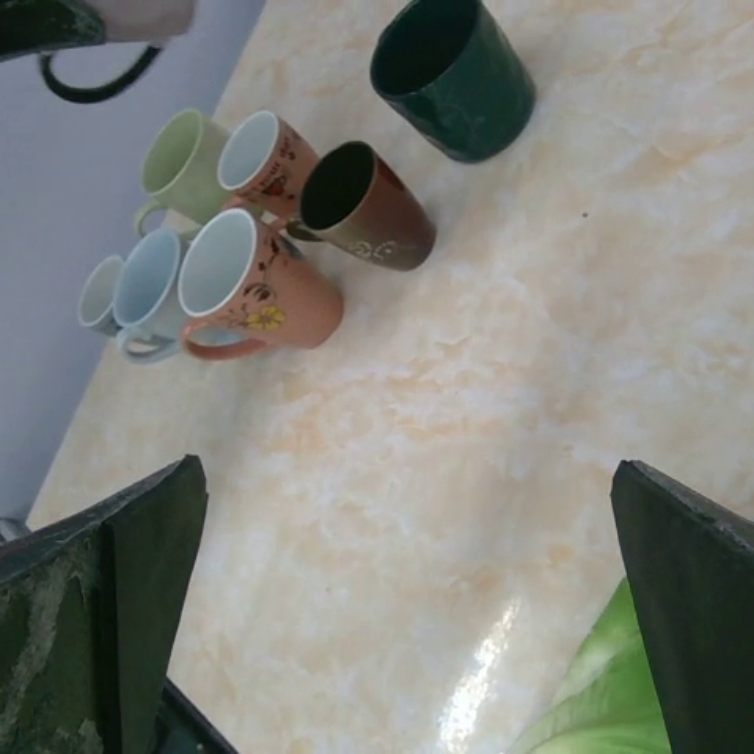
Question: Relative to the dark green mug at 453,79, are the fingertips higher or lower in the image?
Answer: Lower.

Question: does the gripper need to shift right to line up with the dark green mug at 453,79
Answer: Yes.

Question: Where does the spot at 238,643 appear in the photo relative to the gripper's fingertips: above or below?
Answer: Below.

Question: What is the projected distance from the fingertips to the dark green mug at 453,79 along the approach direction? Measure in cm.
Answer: 33.8 cm.

